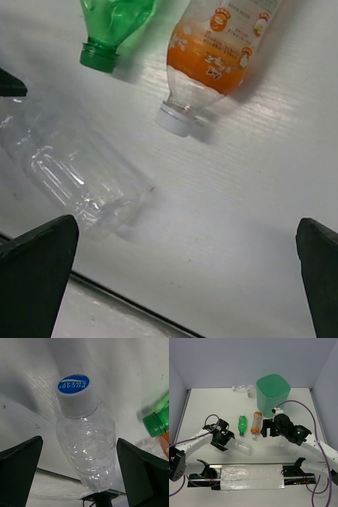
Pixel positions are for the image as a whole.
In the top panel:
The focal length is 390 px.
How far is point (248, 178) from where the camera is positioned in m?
0.318

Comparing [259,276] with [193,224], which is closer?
[259,276]

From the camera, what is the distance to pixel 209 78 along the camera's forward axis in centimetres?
27.3

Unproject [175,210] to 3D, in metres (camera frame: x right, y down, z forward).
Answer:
(0.007, 0.037, 0.346)

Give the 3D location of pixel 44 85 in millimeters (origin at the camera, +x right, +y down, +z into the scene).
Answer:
(-124, -83, 397)

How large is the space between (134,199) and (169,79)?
122 mm

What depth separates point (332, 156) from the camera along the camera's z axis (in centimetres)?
29.1

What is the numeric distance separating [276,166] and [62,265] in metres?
0.214

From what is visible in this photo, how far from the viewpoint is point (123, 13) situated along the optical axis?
0.323 m

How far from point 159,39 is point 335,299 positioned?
11.44 inches

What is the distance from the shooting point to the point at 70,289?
391 millimetres

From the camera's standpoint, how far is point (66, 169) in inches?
15.39

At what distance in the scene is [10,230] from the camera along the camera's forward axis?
426 millimetres

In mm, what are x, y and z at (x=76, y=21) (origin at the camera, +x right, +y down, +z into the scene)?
(-88, -141, 378)

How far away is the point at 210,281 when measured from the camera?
0.336 meters

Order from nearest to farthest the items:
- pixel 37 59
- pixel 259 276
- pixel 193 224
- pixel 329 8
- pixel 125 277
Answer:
1. pixel 329 8
2. pixel 259 276
3. pixel 193 224
4. pixel 125 277
5. pixel 37 59

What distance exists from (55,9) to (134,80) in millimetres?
114

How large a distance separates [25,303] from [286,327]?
26.2 cm

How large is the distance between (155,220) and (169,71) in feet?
0.454

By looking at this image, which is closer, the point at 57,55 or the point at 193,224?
the point at 193,224

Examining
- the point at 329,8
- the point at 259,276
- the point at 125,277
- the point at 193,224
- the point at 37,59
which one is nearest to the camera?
the point at 329,8

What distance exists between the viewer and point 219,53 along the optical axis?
0.867 ft
